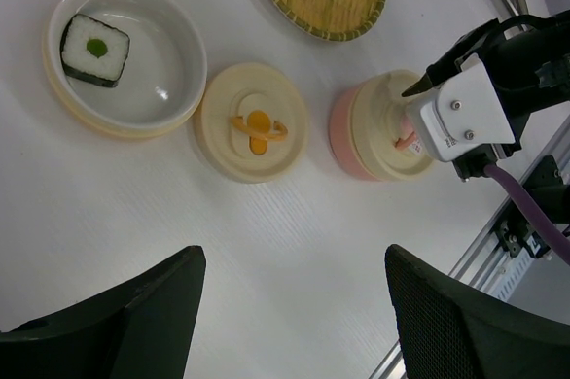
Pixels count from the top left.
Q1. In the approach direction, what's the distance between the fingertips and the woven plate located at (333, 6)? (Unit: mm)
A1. 356 mm

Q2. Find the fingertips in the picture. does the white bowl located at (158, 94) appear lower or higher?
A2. higher

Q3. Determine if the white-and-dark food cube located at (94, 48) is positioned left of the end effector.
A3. yes

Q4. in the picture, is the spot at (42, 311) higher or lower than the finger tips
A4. lower

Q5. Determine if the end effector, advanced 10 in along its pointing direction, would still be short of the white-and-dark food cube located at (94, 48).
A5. no

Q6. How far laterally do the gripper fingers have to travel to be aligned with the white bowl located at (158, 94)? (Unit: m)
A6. 0.116 m to the left

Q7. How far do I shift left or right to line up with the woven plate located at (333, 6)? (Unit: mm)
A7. 44 mm to the right

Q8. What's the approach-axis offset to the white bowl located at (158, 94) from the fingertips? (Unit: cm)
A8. 20.1 cm

